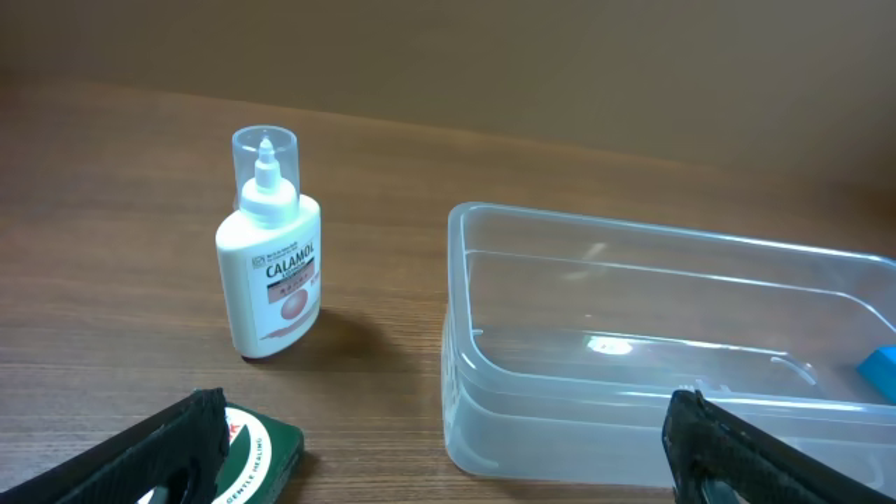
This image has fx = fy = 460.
If a wipe transition reveals the image starting from the left edge, is the gripper revealed after or before the white Calamine bottle at (x=273, y=273)?
Options: before | after
after
If I push the green tin at (x=263, y=451) from its left side, will it move toward the centre or away from the centre of the photo?
Options: away from the centre | toward the centre
toward the centre
